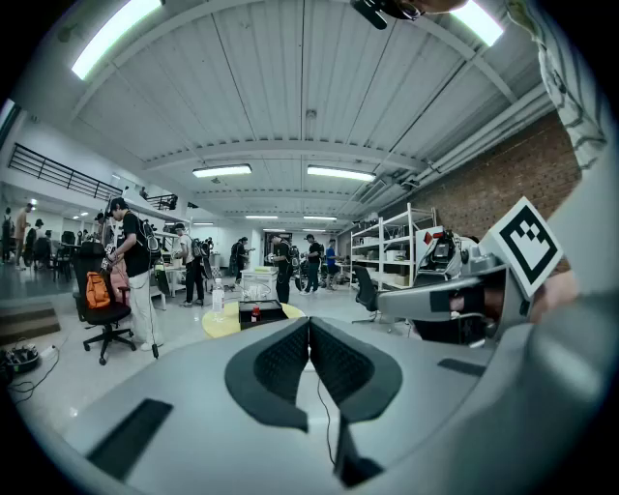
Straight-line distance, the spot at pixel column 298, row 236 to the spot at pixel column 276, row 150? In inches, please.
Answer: 147.9 inches.
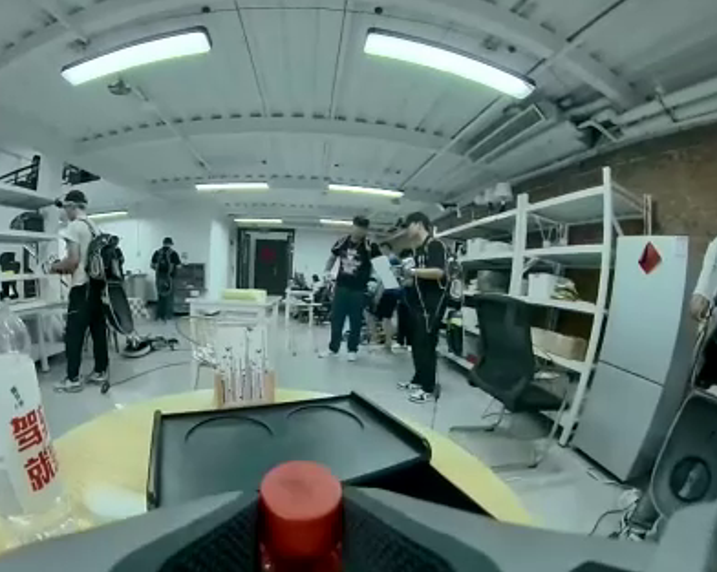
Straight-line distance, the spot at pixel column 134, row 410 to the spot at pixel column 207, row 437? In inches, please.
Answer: 9.5 inches.
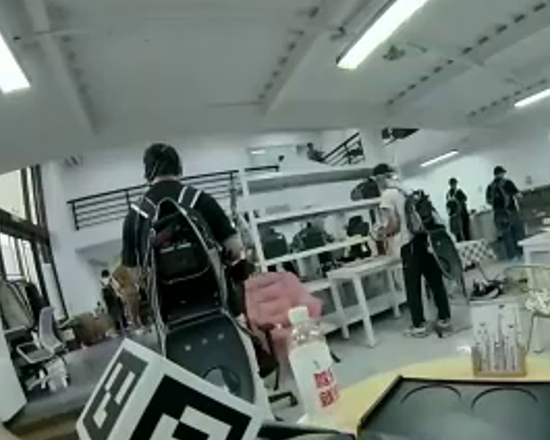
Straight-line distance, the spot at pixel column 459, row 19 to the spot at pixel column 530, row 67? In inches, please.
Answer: 70.4 inches.
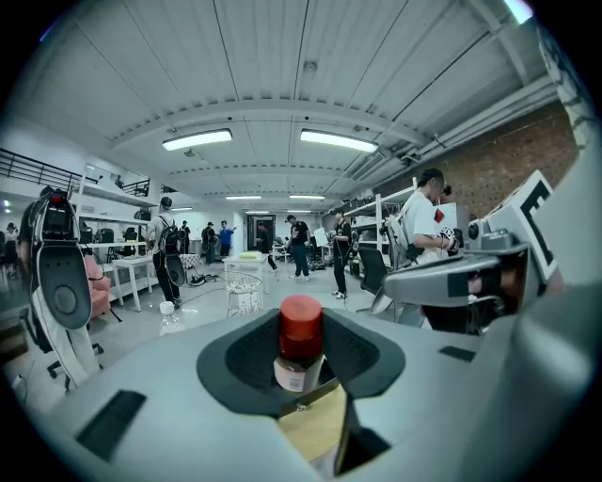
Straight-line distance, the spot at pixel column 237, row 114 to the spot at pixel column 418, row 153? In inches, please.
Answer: 111.8 inches.
